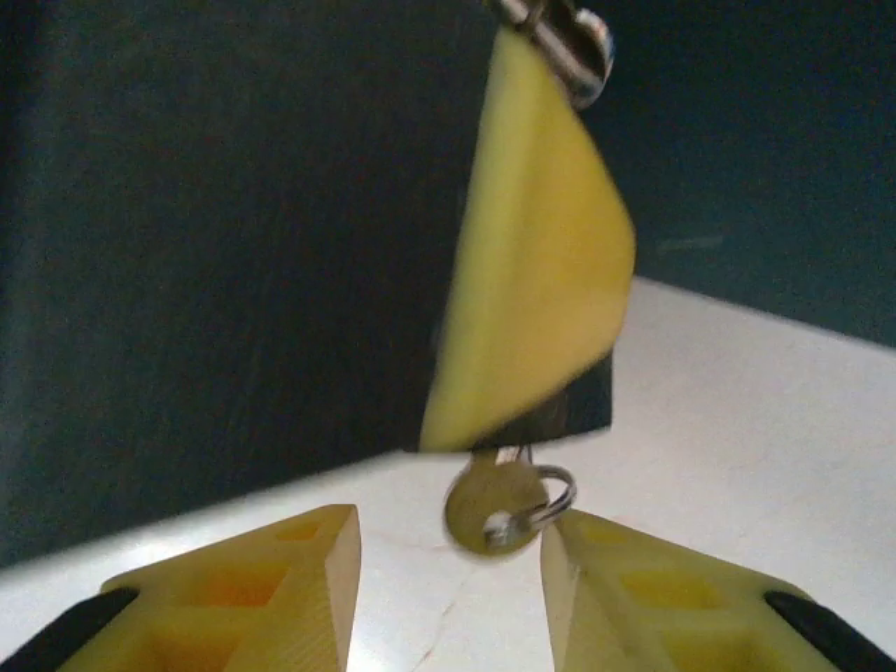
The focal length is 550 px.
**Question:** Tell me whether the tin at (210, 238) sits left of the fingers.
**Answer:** yes

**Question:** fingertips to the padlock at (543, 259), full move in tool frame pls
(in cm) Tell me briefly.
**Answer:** Estimate: 0.8 cm right, 5.6 cm up and 2.2 cm back.

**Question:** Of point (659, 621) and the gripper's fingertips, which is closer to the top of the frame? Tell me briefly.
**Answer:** The gripper's fingertips are closer to the top edge than point (659, 621).

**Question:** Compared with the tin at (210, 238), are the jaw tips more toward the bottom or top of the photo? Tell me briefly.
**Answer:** The jaw tips are closer to the bottom edge than the tin at (210, 238).

